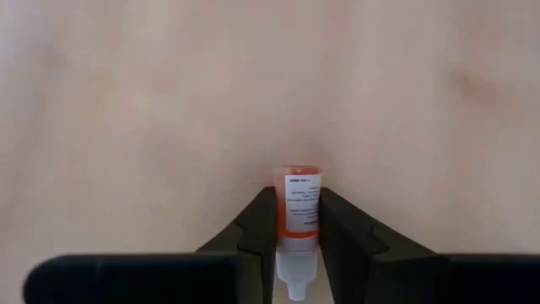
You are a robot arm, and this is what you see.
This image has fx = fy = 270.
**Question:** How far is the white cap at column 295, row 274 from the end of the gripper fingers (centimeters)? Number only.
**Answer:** 2.7

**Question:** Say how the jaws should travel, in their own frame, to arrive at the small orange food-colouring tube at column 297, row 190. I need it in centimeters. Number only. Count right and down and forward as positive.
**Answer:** -0.2, -1.2, -1.4

